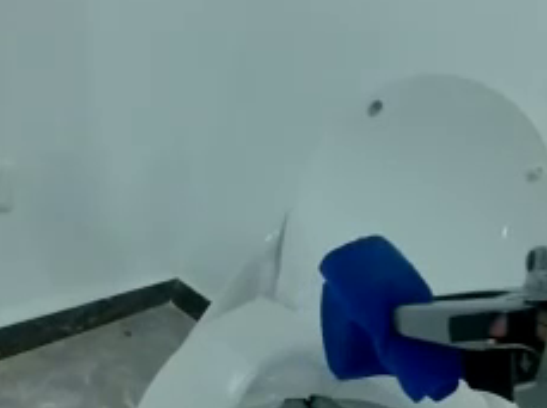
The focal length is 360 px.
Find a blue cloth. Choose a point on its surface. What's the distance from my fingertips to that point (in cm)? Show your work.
Where the fingertips would meet: at (314, 386), depth: about 11.0 cm
Blue cloth: at (366, 275), depth: about 27.8 cm
Ahead = object depth - fingertip depth = 27.8 - 11.0 = 16.8 cm
Right of the fingertips: about 5.2 cm
Down from the fingertips: about -1.0 cm
Distance = sqrt(ahead^2 + right^2 + down^2) = sqrt(16.8^2 + 5.2^2 + (-1.0)^2) = 17.6 cm
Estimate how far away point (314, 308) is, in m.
0.501
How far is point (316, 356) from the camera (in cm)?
42.9
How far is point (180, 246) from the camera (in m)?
1.112
